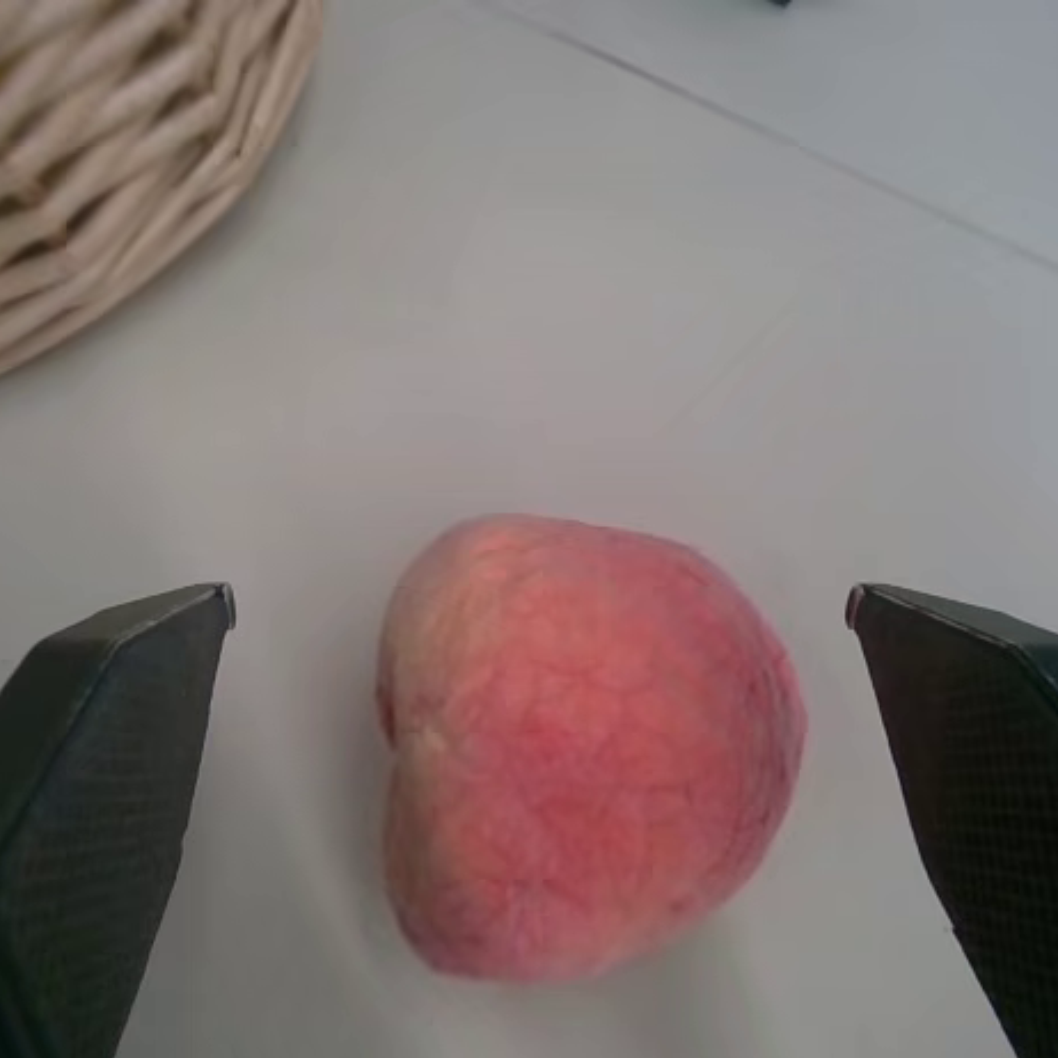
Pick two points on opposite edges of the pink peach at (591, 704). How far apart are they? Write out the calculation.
Real size ≈ 5.2 cm
Endpoints: (591, 525), (591, 972)
Apparent size = 972 − 525 = 447 px
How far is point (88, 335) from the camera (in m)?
0.17
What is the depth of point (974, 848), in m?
0.08
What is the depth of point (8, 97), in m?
0.12
